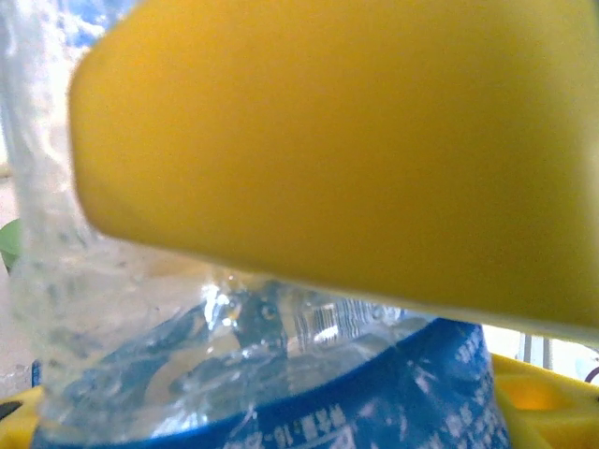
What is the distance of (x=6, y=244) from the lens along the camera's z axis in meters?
0.314
